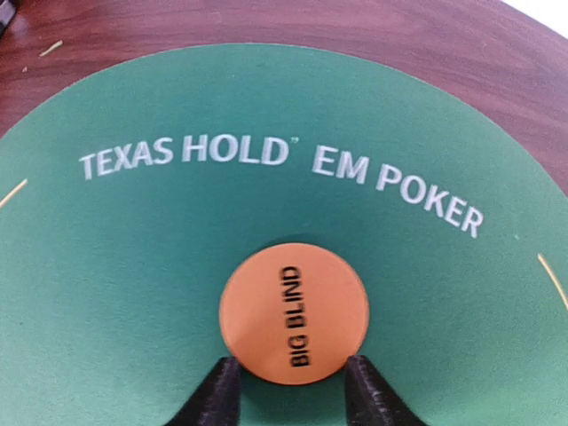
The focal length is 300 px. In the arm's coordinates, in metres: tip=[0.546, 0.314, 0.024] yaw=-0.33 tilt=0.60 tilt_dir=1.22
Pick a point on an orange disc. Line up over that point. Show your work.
Orange disc: pixel (294, 309)
Where the gripper would land: (293, 372)
Offset right in the image ≈ 0.001 m
Offset up in the image ≈ 0.022 m
Image right, in the arm's axes = (cos(yaw), sin(yaw)) = (cos(-0.33), sin(-0.33)) = (0.946, -0.324)
Image up, in the arm's axes = (-sin(yaw), cos(yaw)) = (0.324, 0.946)
Move = offset right * image right + offset up * image up = 0.001 * (0.946, -0.324) + 0.022 * (0.324, 0.946) = (0.008, 0.020) m
Goal = tip + move = (0.546, 0.314) + (0.008, 0.020) = (0.554, 0.334) m
Distance to move = sqrt(0.008^2 + 0.020^2) = 0.022 m
Lined up already (within 0.02 m)? 0.022 >= 0.02, so no
